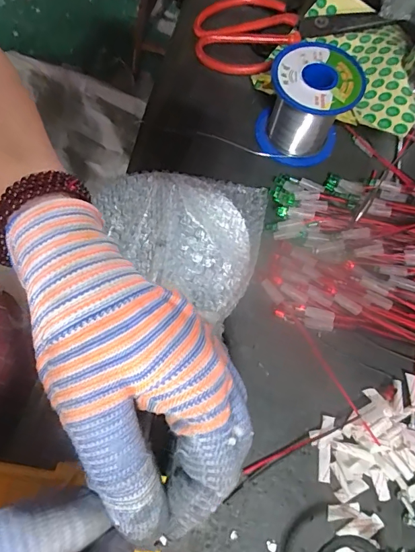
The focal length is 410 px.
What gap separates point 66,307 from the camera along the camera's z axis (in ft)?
0.49

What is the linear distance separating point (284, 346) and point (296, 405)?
0.04 meters

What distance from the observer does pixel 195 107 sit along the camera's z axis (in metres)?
0.34

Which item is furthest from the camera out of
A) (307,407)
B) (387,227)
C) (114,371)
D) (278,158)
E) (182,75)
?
(182,75)

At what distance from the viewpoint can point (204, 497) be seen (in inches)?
6.22

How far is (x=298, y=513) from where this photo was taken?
242mm

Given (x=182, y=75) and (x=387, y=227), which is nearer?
(x=387, y=227)

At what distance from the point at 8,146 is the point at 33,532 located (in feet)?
0.54

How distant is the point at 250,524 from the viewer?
0.24 m

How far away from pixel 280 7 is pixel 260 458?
1.247 feet

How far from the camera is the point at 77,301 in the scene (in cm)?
15.1

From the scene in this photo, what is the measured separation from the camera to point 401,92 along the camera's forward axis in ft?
1.00

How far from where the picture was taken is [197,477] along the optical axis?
0.16 metres

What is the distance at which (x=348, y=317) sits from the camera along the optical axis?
0.899 feet

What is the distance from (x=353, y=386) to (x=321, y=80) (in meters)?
0.21

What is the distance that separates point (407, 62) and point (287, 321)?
23.5 centimetres

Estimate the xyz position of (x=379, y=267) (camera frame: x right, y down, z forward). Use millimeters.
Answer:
(121, -7, 290)

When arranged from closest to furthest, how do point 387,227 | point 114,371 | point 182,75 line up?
1. point 114,371
2. point 387,227
3. point 182,75

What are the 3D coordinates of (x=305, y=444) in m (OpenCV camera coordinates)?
(0.058, 0.100, 0.251)

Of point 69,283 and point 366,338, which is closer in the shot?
point 69,283

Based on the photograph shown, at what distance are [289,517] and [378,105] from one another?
11.44 inches

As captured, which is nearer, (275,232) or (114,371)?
(114,371)

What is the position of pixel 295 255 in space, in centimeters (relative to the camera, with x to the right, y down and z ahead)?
(6.2, -1.5, 28.5)
